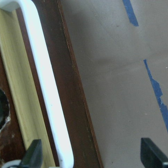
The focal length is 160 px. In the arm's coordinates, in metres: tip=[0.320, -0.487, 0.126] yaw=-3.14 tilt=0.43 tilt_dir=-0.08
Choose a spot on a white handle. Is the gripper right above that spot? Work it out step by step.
White handle: pixel (46, 87)
Spot straight below the gripper: (117, 111)
Offset right in the image ≈ -0.023 m
Offset up in the image ≈ 0.058 m
Image right, in the arm's axes = (cos(yaw), sin(yaw)) = (cos(-3.14), sin(-3.14)) = (-1.000, -0.002)
Image up, in the arm's axes = (-sin(yaw), cos(yaw)) = (0.002, -1.000)
Move = offset right × image right + offset up × image up = -0.023 × (-1.000, -0.002) + 0.058 × (0.002, -1.000) = (0.023, -0.058) m
Goal = tip + move = (0.320, -0.487) + (0.023, -0.058) = (0.343, -0.545) m
Distance to move = √(0.023² + (-0.058)²) = 0.062 m
Lined up (within 0.02 m)? 0.062 ≥ 0.02, so no
